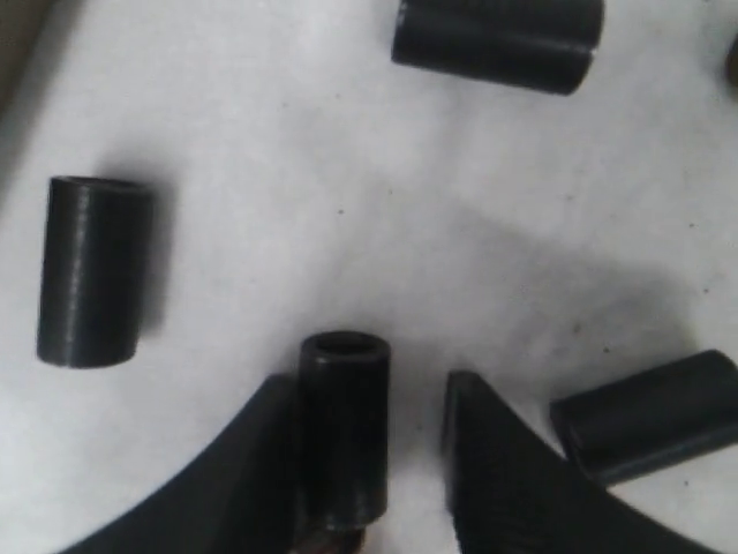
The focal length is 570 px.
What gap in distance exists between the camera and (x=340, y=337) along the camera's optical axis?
0.12 meters

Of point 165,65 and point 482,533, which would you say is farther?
point 165,65

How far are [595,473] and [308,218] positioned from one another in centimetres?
7.3

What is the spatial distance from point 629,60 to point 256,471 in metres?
0.10

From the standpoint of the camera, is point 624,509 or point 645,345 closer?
point 624,509

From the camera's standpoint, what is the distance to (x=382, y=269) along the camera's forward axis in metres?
0.12

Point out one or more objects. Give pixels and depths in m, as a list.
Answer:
- sleeves (95,270): 0.100 m
- black sleeve (344,431): 0.104 m

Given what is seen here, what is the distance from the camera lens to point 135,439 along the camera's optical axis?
12.6cm

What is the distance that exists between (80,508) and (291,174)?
0.09 metres

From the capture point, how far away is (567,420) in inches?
4.38

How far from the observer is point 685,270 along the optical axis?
11.7cm

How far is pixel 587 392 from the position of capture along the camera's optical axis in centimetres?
11.6

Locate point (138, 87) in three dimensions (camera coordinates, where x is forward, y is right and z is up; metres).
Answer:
(0.112, -0.045, 0.032)

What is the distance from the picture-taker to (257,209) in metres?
0.12

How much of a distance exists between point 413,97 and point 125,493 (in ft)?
0.35

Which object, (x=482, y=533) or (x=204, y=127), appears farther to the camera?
(x=204, y=127)

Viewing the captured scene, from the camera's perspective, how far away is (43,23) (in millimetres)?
109

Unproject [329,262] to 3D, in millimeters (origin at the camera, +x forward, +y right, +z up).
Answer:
(118, -8, -2)
